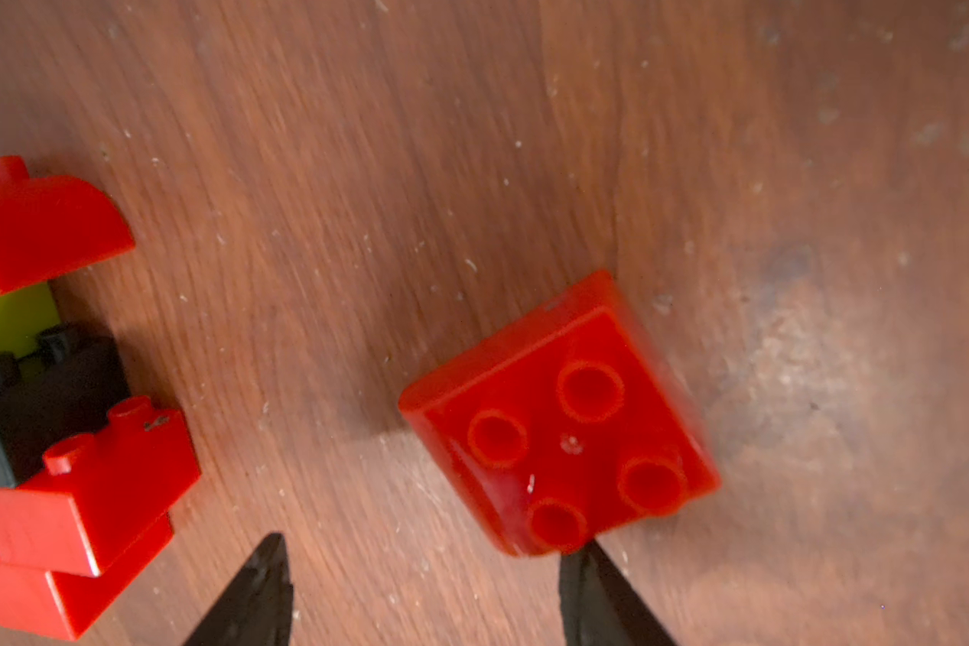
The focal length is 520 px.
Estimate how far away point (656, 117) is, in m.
0.086
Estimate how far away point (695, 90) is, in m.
0.084
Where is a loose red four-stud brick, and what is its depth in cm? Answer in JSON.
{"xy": [556, 449], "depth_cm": 8.0}
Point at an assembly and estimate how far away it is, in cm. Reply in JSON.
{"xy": [1, 393], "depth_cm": 10.8}
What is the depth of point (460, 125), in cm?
9.5
